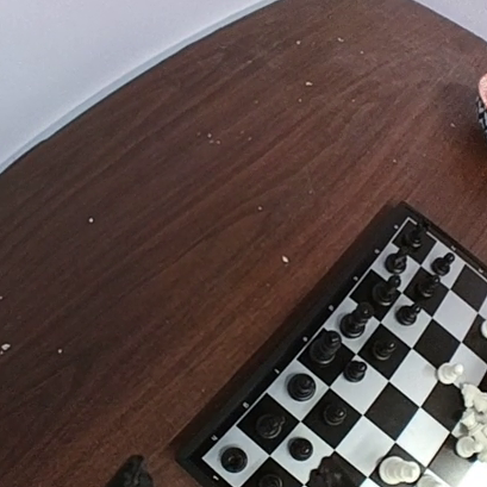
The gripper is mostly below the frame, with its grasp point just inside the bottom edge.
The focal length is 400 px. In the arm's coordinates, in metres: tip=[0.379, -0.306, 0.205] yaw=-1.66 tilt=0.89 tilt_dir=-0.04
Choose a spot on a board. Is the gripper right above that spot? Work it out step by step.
Board: at (403, 414)
Going straight down, the gripper lands at: (247, 464)
Offset right in the picture ≈ 0.112 m
Offset up in the picture ≈ 0.028 m
Picture right, in the arm's axes = (cos(yaw), sin(yaw)) = (cos(-1.66), sin(-1.66)) = (-0.089, -0.996)
Picture up, in the arm's axes = (-sin(yaw), cos(yaw)) = (0.996, -0.089)
Move = offset right × picture right + offset up × picture up = 0.112 × (-0.089, -0.996) + 0.028 × (0.996, -0.089) = (0.018, -0.114) m
Goal = tip + move = (0.379, -0.306) + (0.018, -0.114) = (0.397, -0.420) m
Length of the move = √(0.018² + (-0.114)²) = 0.115 m
Lined up (within 0.02 m)? 0.115 ≥ 0.02, so no
